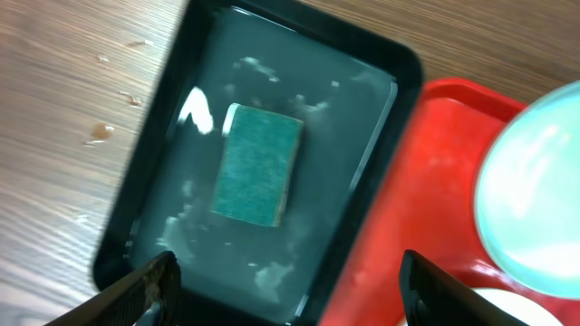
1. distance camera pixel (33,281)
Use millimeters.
Approx. 273 millimeters
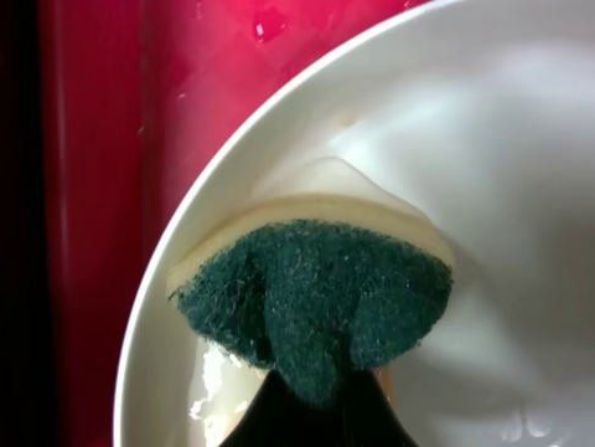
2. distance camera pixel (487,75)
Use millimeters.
Approx. 84 millimeters
